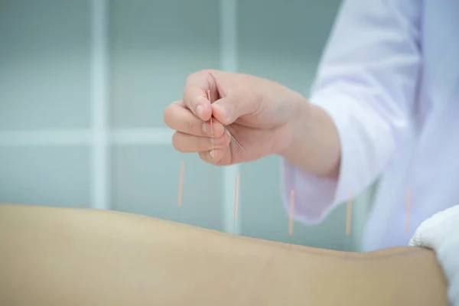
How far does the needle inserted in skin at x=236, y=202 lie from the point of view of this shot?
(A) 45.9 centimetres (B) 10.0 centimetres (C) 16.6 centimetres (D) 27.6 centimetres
(A) 45.9 centimetres
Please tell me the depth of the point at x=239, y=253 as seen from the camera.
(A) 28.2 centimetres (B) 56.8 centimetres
(A) 28.2 centimetres
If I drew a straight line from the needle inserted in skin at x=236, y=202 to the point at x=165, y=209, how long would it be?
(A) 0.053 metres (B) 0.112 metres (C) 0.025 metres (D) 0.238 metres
(A) 0.053 metres
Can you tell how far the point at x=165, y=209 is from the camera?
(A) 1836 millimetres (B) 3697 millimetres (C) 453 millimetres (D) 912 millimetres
(C) 453 millimetres
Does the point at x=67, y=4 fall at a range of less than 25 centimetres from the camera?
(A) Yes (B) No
(B) No
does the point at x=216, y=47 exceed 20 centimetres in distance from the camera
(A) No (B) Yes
(B) Yes
